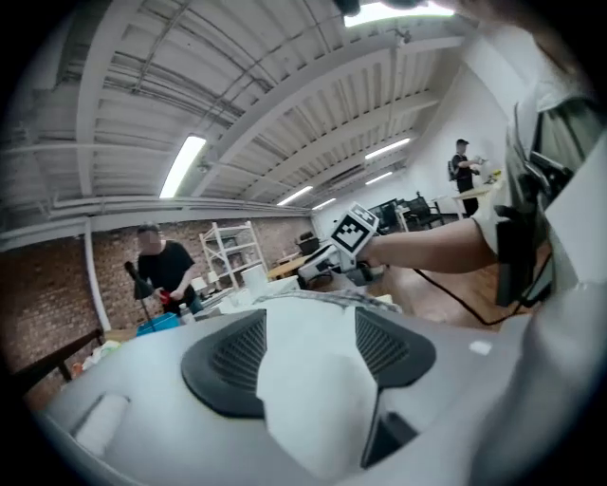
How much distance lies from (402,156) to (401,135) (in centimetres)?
130.5

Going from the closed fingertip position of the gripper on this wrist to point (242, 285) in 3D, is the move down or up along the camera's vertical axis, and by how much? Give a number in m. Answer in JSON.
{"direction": "down", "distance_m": 1.010}

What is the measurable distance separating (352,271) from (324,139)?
330.5cm

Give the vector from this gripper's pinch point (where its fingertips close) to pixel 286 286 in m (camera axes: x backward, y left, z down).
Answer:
(-1.025, 0.179, 0.326)

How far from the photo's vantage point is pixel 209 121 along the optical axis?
1.369 meters

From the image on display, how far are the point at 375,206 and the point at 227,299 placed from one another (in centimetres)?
569.0

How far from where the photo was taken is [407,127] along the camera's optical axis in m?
3.111

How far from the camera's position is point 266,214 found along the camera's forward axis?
4774 millimetres

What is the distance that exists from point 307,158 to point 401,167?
13.750ft

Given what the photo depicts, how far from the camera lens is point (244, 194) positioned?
371.0 cm

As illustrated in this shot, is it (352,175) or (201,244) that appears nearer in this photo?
(201,244)

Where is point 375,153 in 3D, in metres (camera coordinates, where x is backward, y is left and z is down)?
(-3.153, -1.714, -2.211)

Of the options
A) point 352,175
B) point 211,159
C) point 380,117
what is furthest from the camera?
point 352,175

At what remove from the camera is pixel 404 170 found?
4.694 meters

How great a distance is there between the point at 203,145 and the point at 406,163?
21.061ft

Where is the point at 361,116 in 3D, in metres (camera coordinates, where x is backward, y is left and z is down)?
(-2.296, -1.100, -2.526)

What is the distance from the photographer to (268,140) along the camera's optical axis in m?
2.298

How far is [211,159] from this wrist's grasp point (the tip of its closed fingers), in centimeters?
267.4

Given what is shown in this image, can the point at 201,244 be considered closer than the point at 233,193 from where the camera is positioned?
Yes

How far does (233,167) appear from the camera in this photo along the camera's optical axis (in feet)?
7.008

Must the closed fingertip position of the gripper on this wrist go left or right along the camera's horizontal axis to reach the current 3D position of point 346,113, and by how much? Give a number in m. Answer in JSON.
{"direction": "right", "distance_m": 0.732}

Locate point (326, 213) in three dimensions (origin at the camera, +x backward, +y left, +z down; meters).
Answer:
(-5.676, -0.757, -1.074)

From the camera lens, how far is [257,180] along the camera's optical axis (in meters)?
3.480

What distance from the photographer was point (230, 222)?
3.532 metres

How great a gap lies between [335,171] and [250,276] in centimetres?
429.3

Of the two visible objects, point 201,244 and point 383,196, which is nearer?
point 201,244

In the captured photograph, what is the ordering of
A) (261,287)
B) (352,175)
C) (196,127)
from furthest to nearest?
(352,175) > (196,127) > (261,287)
